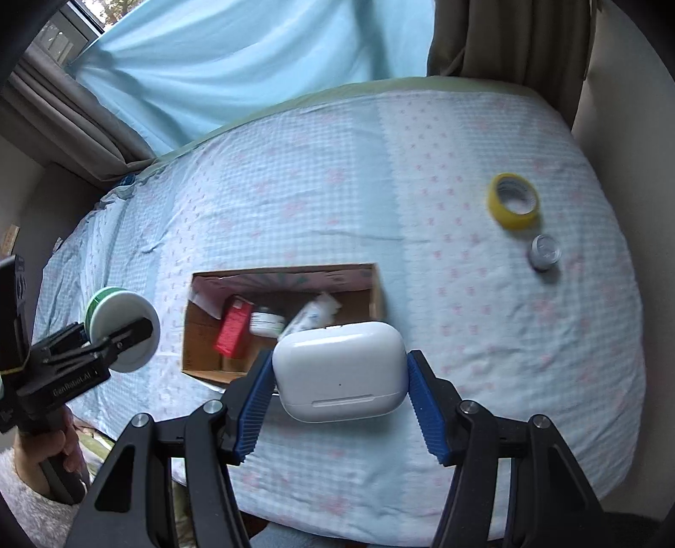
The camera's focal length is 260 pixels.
1. What's the camera's distance to the surface at x=523, y=161 in mm? Digits only.
389
2. What is the distance between the camera and the surface at x=350, y=85 in mm? Digits only.
583
3. Give me the range from the camera to the surface at x=268, y=259. In mm, please. Digits only.
472
4. Looking at this photo, what's the depth of the surface at x=301, y=118 in mm? Digits only.
576
5. Please tell me the depth of the surface at x=476, y=315 as seen from the camera. In mm, please. Digits only.
347
